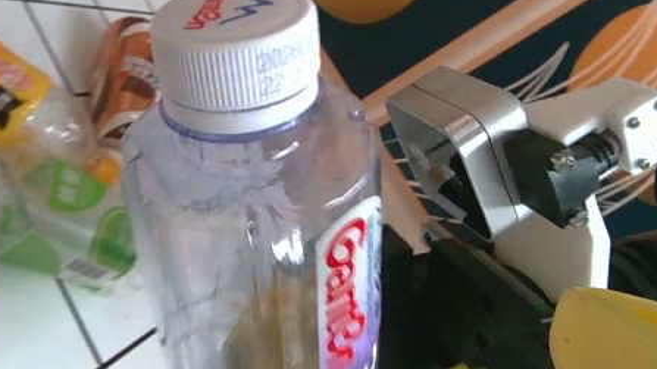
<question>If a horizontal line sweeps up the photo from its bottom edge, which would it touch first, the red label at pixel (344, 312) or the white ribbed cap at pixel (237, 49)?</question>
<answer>The red label.</answer>
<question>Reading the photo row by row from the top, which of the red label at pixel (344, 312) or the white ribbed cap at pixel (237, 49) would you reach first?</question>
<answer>The white ribbed cap.</answer>
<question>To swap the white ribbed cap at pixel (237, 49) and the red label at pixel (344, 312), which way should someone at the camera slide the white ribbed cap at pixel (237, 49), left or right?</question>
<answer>Right.</answer>
